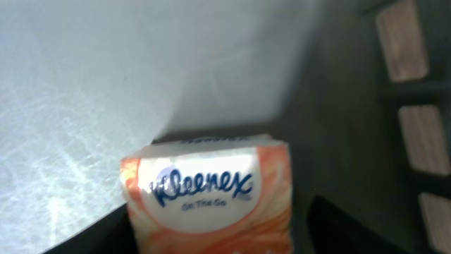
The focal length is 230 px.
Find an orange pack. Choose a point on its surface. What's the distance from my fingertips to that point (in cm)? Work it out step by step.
Where the fingertips would meet: pixel (224, 208), depth: about 9.5 cm
Orange pack: pixel (207, 184), depth: about 6.5 cm
Forward = object depth - fingertip depth = 6.5 - 9.5 = -3.0 cm
Right of the fingertips: about -0.5 cm
Down from the fingertips: about -1.8 cm
Total distance = sqrt(forward^2 + right^2 + down^2) = sqrt((-3.0)^2 + (-0.5)^2 + (-1.8)^2) = 3.5 cm
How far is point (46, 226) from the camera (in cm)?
9.0
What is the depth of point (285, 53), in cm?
9.7
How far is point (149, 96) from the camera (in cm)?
9.2
